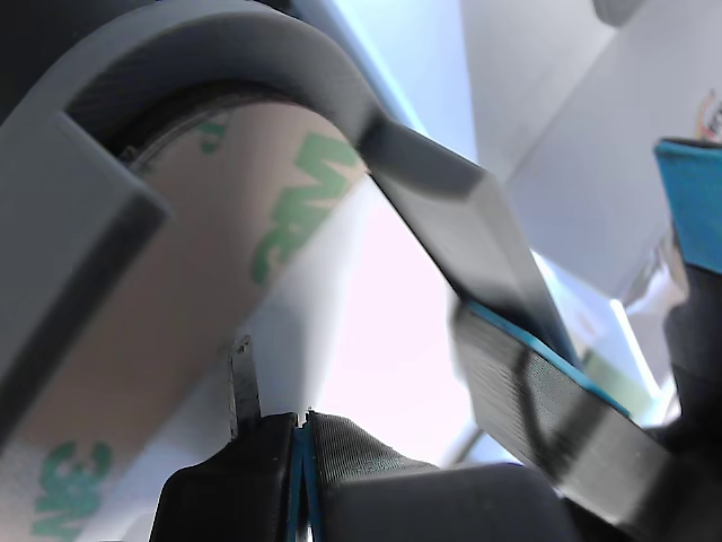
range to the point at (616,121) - 33 cm
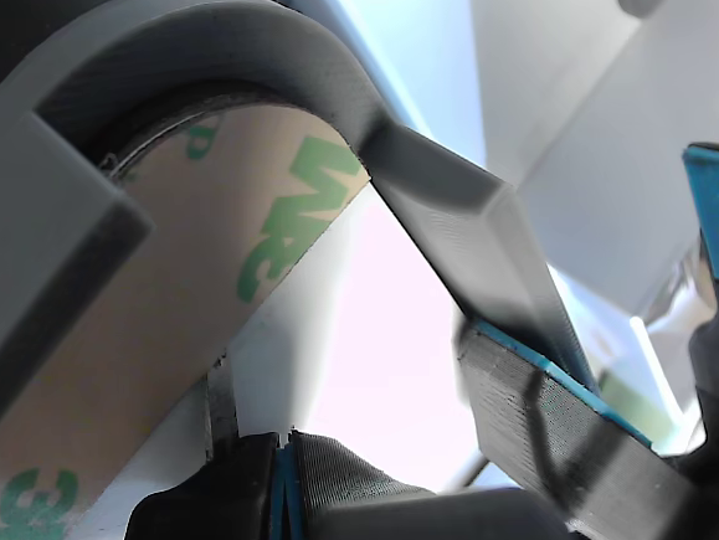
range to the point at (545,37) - 30 cm
